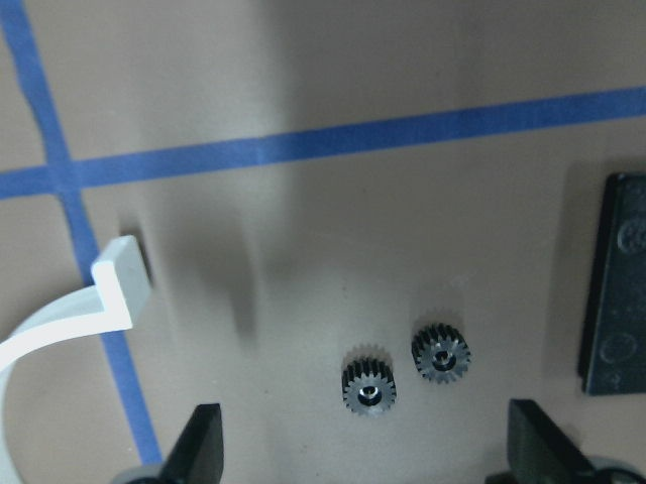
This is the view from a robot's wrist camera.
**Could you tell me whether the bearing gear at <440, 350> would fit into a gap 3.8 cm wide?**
Yes.

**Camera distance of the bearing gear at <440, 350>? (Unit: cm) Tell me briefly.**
Maybe 18.0 cm.

